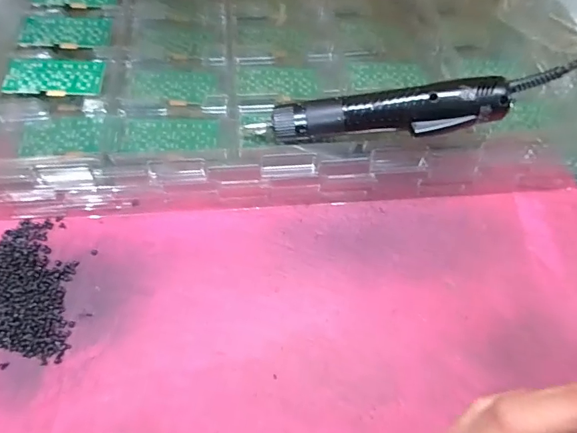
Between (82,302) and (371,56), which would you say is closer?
(82,302)

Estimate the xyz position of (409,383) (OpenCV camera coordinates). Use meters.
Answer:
(0.094, 0.130, 0.373)

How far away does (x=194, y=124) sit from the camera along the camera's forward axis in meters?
0.441

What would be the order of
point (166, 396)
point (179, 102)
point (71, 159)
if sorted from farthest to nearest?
1. point (179, 102)
2. point (71, 159)
3. point (166, 396)

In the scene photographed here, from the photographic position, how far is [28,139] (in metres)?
0.404

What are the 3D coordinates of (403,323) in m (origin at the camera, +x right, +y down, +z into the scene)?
(0.096, 0.089, 0.392)

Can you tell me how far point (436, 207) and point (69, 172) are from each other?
1.144 feet

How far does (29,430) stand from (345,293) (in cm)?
27.4

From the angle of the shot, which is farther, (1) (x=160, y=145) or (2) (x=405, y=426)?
(1) (x=160, y=145)

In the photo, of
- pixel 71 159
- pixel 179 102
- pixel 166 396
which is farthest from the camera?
pixel 179 102

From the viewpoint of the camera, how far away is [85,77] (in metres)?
0.429

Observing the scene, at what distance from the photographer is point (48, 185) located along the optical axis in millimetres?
378

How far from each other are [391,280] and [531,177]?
18.7 cm

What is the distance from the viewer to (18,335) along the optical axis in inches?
14.32

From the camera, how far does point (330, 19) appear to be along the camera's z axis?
1.694 ft

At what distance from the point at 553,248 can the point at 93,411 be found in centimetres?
42.7

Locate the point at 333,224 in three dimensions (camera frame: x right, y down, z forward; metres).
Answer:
(0.043, 0.007, 0.438)

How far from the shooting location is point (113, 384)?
35.6 cm

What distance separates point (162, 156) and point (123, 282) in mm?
121

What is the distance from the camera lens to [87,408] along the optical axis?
348 mm

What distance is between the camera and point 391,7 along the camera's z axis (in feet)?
1.779

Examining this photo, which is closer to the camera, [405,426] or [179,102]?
[405,426]

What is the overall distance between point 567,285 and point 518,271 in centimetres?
4.4
